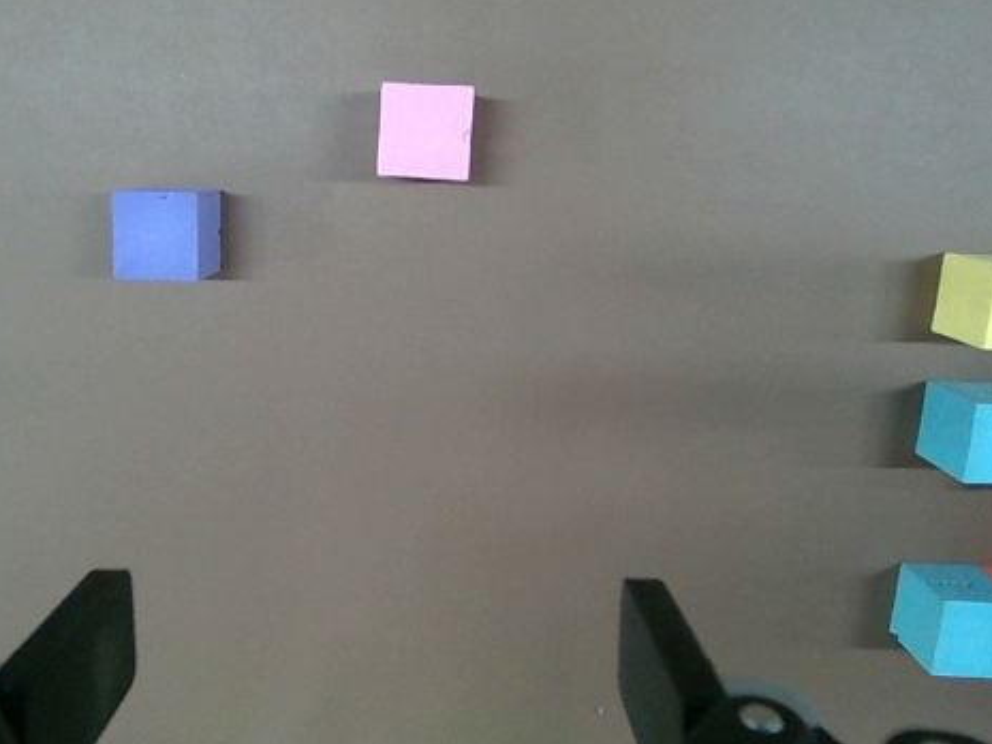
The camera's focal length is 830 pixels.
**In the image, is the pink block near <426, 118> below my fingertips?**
no

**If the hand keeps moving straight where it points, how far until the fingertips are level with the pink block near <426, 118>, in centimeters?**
38.2 cm

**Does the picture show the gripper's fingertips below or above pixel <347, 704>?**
above

